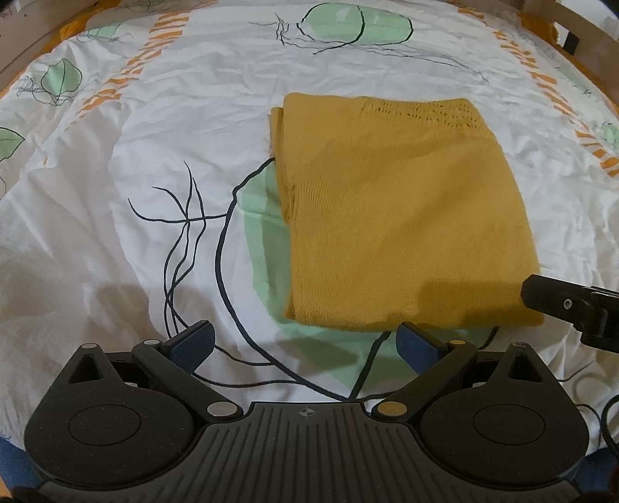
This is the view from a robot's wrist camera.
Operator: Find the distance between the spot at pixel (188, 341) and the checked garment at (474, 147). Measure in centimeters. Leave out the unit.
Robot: not in the image
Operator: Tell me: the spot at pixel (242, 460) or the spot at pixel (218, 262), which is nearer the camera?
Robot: spot at pixel (242, 460)
